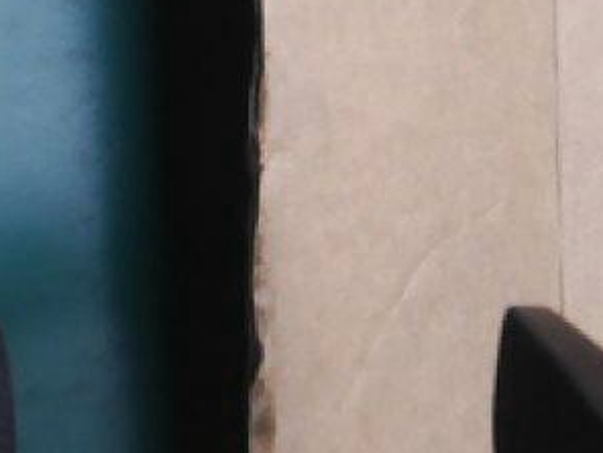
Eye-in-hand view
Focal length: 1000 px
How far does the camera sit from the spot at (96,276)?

around 15.4 centimeters

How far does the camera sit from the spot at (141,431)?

around 16.3 centimeters

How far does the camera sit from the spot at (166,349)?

around 16.4 centimeters

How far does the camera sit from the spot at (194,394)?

around 16.9 centimeters

